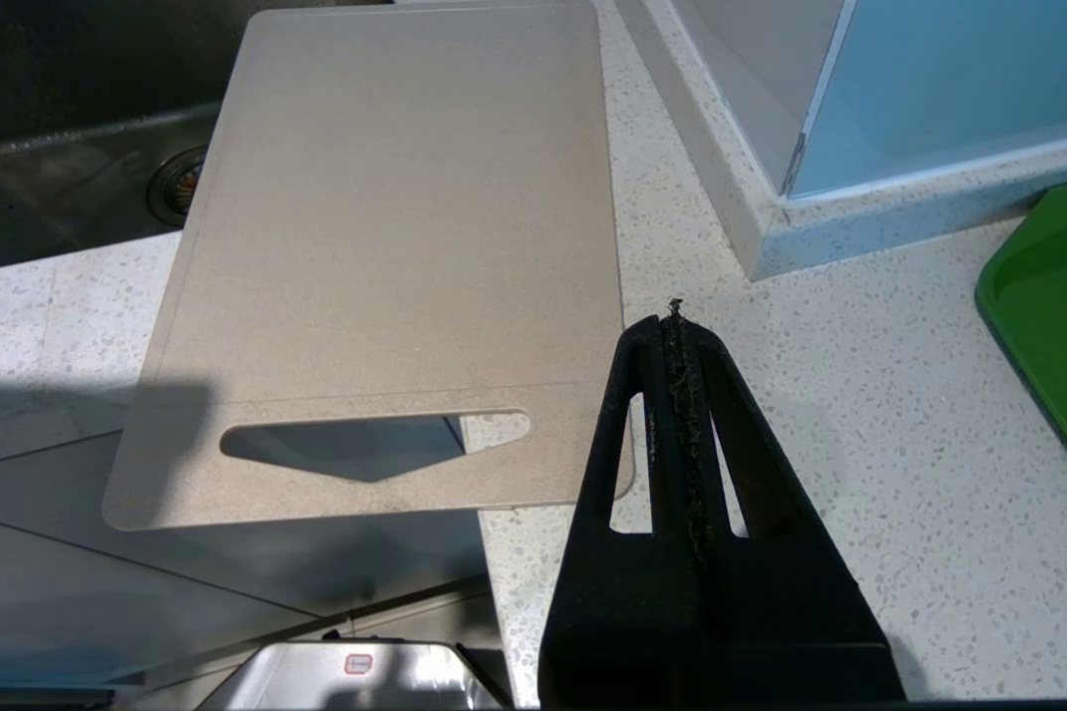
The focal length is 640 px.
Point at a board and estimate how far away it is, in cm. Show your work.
Location: (396, 250)
Opposite edges: (170, 272), (615, 247)
Apparent size = √((615 - 170)² + (272 - 247)²) = 446 px
Physical size ≈ 24.2 cm
Distance = focal length · physical size / apparent size = 640 · 24.2 / 446 = 34.7 cm
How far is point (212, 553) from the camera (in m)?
0.600
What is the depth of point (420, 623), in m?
1.002
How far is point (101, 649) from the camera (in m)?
0.785
